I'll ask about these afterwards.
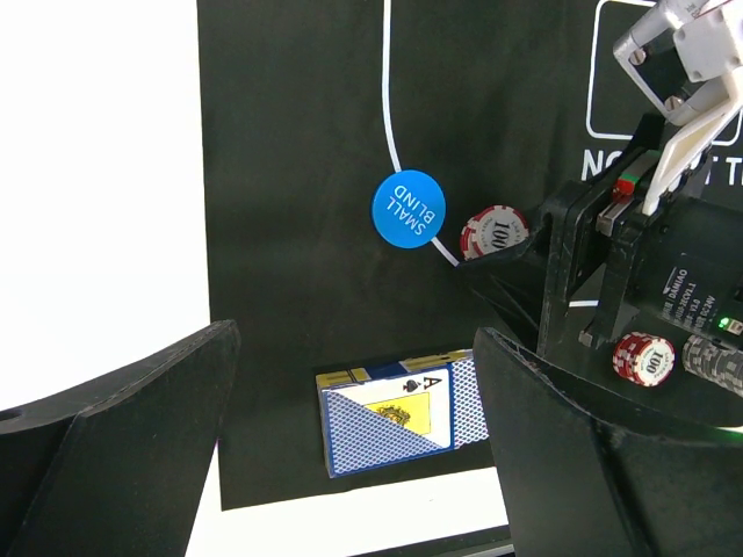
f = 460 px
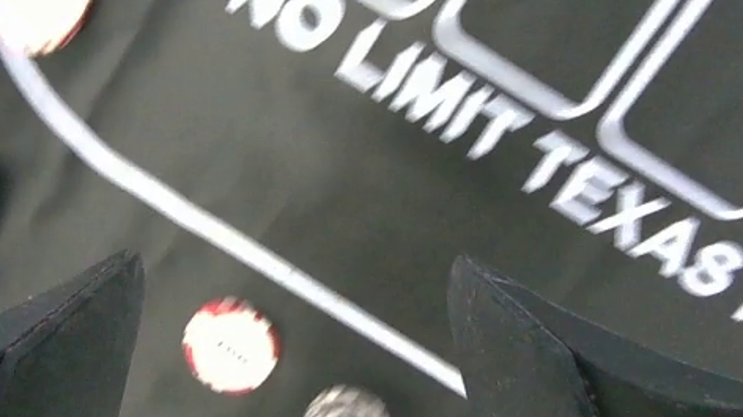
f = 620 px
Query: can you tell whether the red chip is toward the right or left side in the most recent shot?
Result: left
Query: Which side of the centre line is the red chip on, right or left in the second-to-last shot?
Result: right
